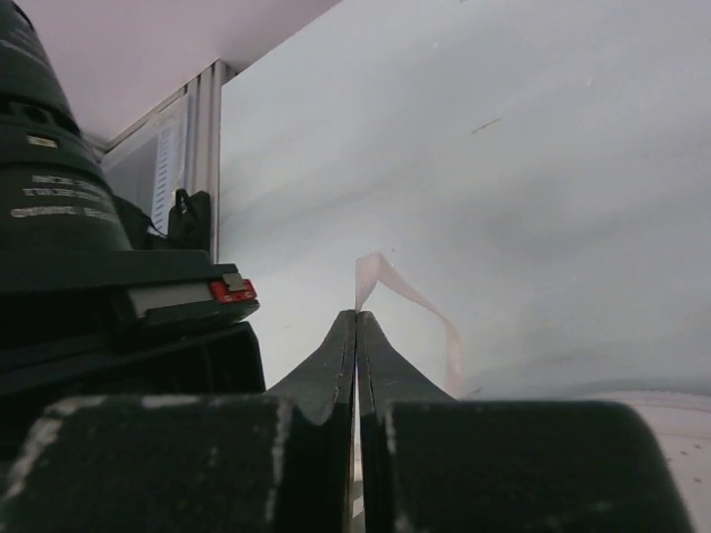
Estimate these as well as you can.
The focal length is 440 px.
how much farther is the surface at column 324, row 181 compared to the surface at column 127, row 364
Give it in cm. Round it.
31 cm
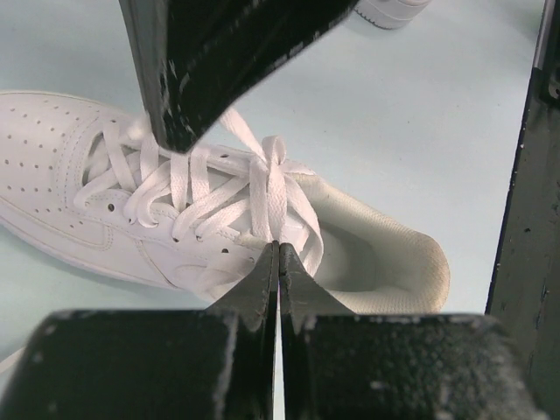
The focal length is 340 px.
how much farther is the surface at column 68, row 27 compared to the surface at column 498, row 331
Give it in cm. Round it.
20 cm
